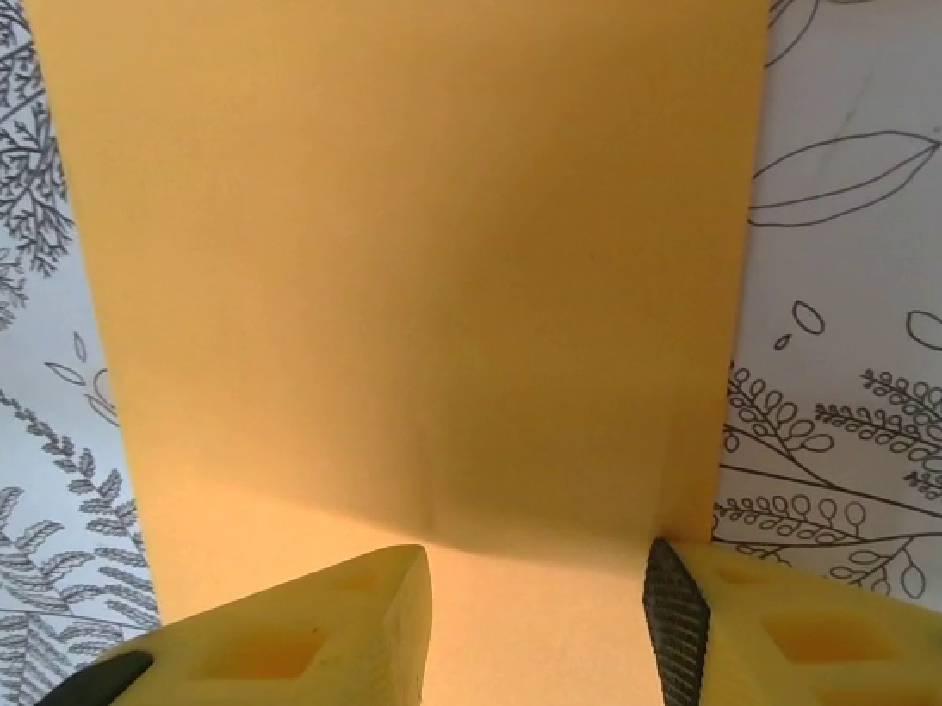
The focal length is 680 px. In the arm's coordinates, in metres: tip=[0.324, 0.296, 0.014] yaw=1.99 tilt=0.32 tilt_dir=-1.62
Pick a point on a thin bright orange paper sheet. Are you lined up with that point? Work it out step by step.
Thin bright orange paper sheet: pixel (409, 161)
Spot straight below the gripper: (553, 558)
Error right in the picture: about -0.017 m
Error up in the picture: about 0.056 m
Picture right, in the arm's axes = (cos(yaw), sin(yaw)) = (cos(1.99), sin(1.99)) = (-0.407, 0.913)
Picture up, in the arm's axes = (-sin(yaw), cos(yaw)) = (-0.913, -0.407)
Move = error right * picture right + error up * picture up = -0.017 * (-0.407, 0.913) + 0.056 * (-0.913, -0.407) = (-0.044, -0.038) m
New position = tip + move = (0.324, 0.296) + (-0.044, -0.038) = (0.280, 0.258) m
Distance to move = sqrt((-0.044)^2 + (-0.038)^2) = 0.058 m
Lined up (within 0.02 m)? 0.058 >= 0.02, so no
